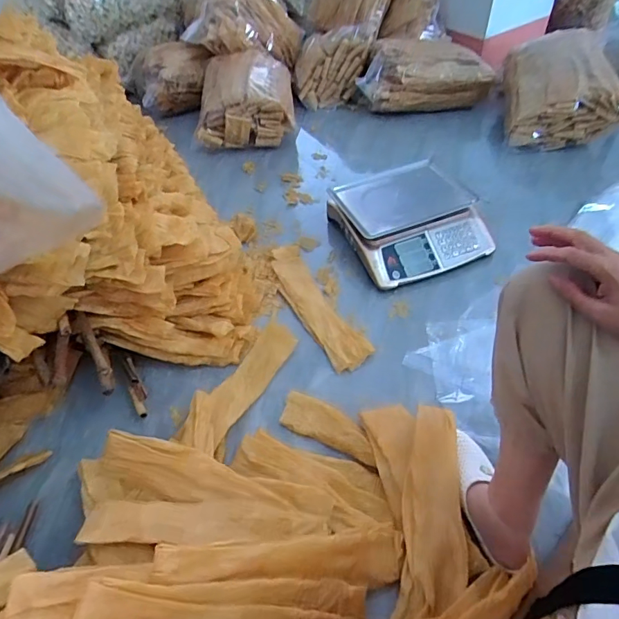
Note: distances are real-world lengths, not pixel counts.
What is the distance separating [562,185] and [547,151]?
114 millimetres

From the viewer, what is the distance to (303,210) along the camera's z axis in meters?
1.307

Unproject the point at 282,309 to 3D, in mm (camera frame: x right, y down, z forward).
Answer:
(-62, 1, 1044)

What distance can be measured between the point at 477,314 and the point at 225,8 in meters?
1.416

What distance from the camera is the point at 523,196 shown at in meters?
1.289

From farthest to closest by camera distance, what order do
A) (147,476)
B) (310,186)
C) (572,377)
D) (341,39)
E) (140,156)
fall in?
(341,39)
(310,186)
(140,156)
(147,476)
(572,377)

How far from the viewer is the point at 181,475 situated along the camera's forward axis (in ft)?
2.335

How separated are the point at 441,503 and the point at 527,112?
3.819 feet

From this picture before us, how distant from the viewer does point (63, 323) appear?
0.792 meters

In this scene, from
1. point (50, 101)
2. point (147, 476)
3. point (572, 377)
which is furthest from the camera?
point (50, 101)

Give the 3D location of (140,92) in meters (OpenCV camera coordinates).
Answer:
(-0.661, -0.847, 1.752)

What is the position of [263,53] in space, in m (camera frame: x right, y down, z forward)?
(-0.169, -0.940, 1.648)

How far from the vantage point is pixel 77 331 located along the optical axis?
2.754 ft

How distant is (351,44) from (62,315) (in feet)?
4.328

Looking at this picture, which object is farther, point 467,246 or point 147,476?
point 467,246

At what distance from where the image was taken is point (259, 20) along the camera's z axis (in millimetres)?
1673

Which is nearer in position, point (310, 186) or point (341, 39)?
point (310, 186)

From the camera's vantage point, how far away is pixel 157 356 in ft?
3.036

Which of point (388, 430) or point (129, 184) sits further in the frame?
point (129, 184)

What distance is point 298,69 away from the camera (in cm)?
169.5

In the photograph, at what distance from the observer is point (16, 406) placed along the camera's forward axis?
0.896 m

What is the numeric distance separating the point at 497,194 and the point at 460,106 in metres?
0.468

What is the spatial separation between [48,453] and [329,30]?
168.0 centimetres
